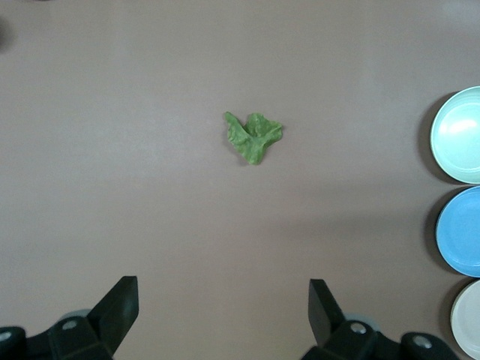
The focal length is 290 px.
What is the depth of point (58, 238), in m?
0.64
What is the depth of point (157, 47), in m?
0.61
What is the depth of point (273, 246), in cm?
63.6
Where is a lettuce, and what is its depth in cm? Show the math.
Location: (253, 136)
Endpoints: (228, 111), (268, 147)
Apparent size = sqrt((268 - 228)^2 + (147 - 111)^2) = 54 px
Real size ≈ 11.2 cm
Depth = focal length * real size / apparent size = 290 * 11.2 / 54 = 60.1 cm
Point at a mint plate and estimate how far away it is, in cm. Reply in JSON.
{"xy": [460, 135], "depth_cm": 60.9}
